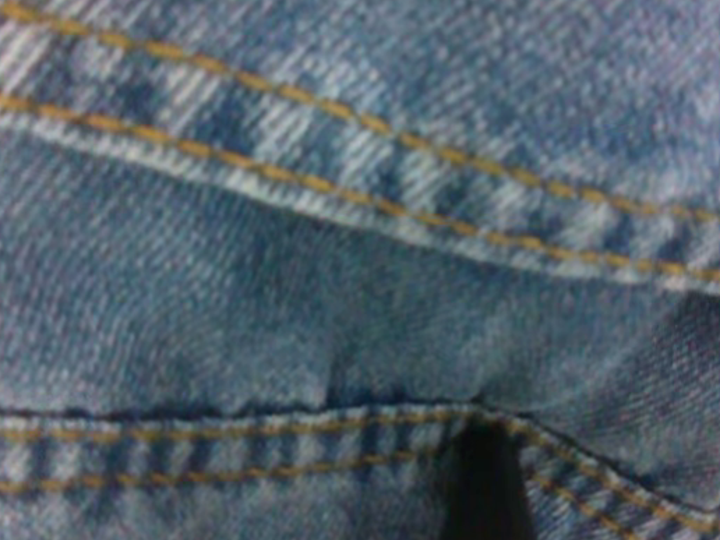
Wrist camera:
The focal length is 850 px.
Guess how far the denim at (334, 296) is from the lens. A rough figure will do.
Seen from the camera, the denim at (334, 296) lies at a depth of 101 mm.

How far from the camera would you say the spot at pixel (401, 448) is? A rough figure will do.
The spot at pixel (401, 448) sits 108 mm from the camera.

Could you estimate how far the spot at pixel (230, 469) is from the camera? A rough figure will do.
The estimated depth of the spot at pixel (230, 469) from the camera is 104 mm.

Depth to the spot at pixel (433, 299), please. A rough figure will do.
The camera is separated from the spot at pixel (433, 299) by 101 mm.

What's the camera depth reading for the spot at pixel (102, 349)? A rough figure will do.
The photo places the spot at pixel (102, 349) at a depth of 97 mm.

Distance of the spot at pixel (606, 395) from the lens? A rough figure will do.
Along the camera's viewing axis, the spot at pixel (606, 395) is 110 mm out.

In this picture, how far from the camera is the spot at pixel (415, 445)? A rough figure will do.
In this image, the depth of the spot at pixel (415, 445) is roughly 108 mm.

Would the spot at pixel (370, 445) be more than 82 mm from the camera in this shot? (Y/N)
Y

